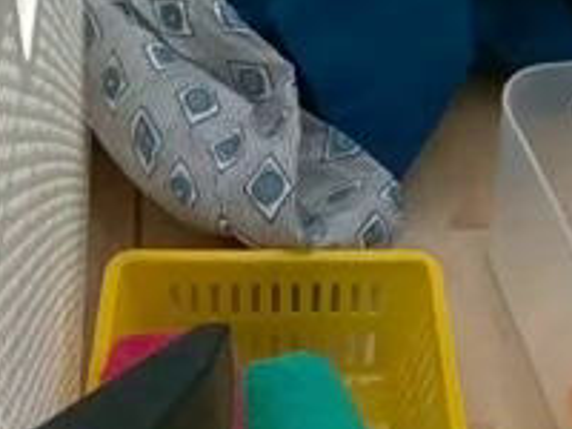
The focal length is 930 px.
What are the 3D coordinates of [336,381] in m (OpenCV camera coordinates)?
(0.017, 0.054, 0.303)

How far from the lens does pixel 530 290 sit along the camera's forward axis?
35.2 cm

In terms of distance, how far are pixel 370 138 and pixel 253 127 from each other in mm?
69

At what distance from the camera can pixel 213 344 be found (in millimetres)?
98

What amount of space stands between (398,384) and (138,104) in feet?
0.46

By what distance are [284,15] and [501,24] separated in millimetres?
112

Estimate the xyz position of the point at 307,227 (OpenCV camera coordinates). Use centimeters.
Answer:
(0.8, 0.5, 33.9)

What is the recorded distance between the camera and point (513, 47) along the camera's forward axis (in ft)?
1.41

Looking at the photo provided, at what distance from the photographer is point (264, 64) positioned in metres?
0.36

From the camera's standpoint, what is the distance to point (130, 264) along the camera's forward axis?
31.5 centimetres

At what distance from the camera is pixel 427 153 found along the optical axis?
43.5cm

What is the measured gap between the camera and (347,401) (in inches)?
11.78

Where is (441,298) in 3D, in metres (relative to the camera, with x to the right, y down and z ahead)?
(0.052, 0.028, 0.306)

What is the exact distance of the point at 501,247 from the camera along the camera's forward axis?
37.6cm

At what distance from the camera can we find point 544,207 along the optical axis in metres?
0.32
